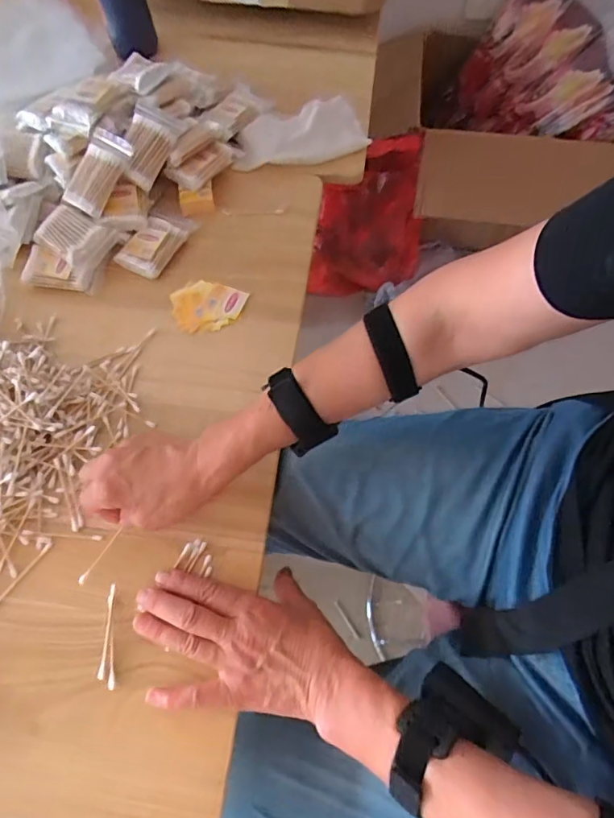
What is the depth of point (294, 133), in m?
0.611
